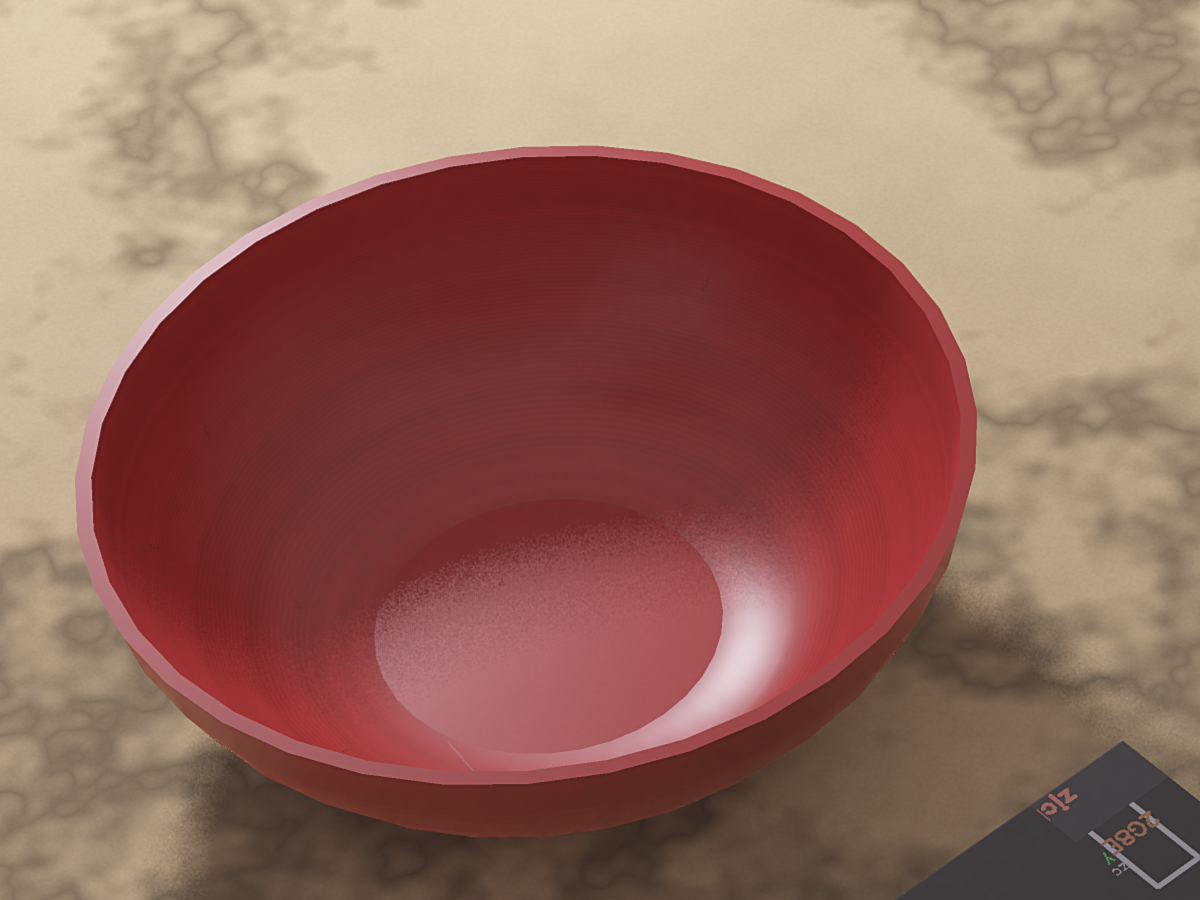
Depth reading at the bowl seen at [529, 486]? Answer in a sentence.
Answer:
The camera is 99.3 cm from the bowl seen at [529, 486].
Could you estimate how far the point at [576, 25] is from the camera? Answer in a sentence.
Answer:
The point at [576, 25] sits about 109.8 cm away.
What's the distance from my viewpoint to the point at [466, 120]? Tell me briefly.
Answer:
Around 107.9 cm.
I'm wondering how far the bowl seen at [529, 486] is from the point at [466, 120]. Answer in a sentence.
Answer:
It's about 11.5 cm.
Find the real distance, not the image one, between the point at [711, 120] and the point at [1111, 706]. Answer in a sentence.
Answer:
I get 18.5 cm.
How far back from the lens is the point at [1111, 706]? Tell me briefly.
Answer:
94.6 cm.
